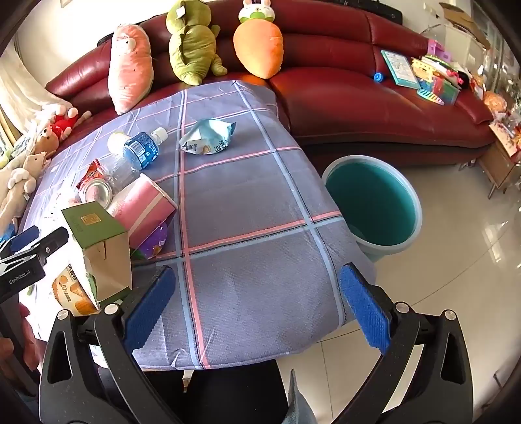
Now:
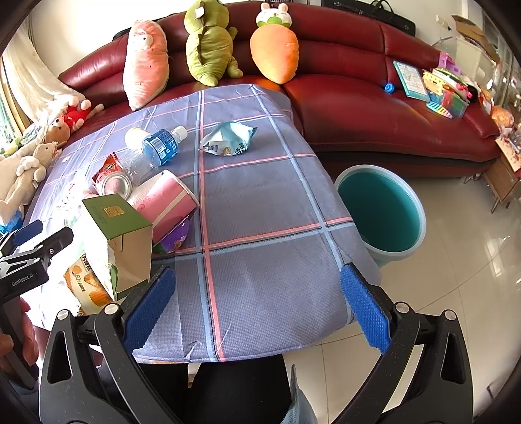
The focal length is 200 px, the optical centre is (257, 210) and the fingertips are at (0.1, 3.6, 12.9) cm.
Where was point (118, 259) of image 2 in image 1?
[98, 267]
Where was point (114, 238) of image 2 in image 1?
[93, 246]
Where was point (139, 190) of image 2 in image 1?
[120, 195]
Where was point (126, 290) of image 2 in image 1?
[109, 297]
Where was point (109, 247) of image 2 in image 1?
[85, 256]
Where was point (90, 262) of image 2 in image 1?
[75, 272]
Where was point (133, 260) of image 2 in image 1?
[115, 267]
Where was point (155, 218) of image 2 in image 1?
[132, 224]
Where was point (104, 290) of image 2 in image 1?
[88, 299]
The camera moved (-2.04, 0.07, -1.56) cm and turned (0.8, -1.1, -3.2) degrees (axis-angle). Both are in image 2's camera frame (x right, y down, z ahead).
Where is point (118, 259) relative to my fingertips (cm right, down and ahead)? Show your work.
Match in image 1: (98, 267)
Lens distortion: too large to triangulate
Depth ≈ 16.6 cm
Right of the camera ≈ -14.4 cm
Down from the camera ≈ 5.1 cm
From the fingertips = (right, down, depth) − fingertips = (-14.4, 5.1, 16.6) − (0.1, 3.6, 12.9) = (-14.5, 1.5, 3.7) cm
Would the fingertips close on that exact spot? no
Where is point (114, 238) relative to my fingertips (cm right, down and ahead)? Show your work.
Match in image 1: (93, 246)
Lens distortion: too large to triangulate
Depth ≈ 15.8 cm
Right of the camera ≈ -14.0 cm
Down from the camera ≈ 2.8 cm
From the fingertips = (right, down, depth) − fingertips = (-14.0, 2.8, 15.8) − (0.1, 3.6, 12.9) = (-14.1, -0.8, 2.9) cm
Would the fingertips close on that exact spot? no
